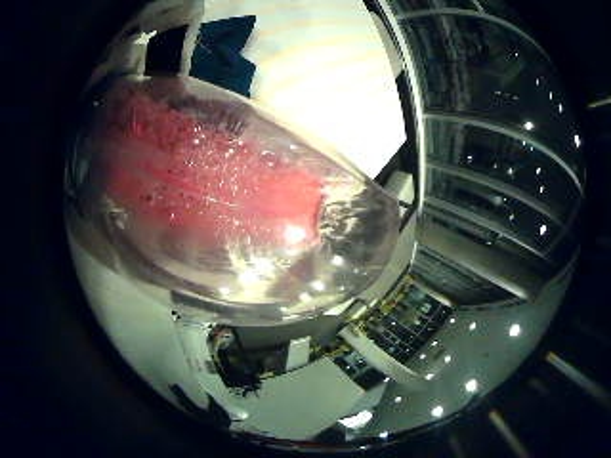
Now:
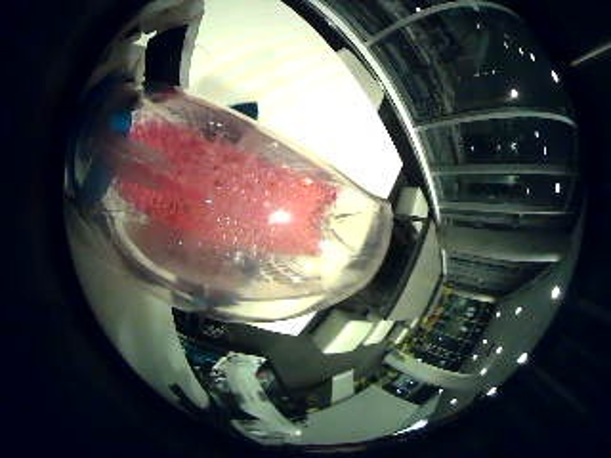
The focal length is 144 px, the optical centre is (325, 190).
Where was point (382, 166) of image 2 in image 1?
[385, 133]
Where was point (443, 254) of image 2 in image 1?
[415, 245]
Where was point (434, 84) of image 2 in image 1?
[454, 82]
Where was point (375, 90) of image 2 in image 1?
[396, 61]
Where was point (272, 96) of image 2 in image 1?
[276, 19]
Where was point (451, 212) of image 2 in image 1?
[432, 208]
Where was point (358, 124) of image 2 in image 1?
[369, 77]
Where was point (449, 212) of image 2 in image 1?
[431, 207]
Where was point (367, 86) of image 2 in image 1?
[390, 55]
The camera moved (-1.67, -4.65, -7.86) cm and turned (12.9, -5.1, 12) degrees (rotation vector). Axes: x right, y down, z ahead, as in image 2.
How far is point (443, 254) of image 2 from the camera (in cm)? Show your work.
In image 1: (415, 245)
Lens distortion: too large to triangulate
Depth by eye ≈ 309.7 cm
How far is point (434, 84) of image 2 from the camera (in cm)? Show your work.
In image 1: (454, 82)
Lens distortion: too large to triangulate
Depth by eye ≈ 210.9 cm
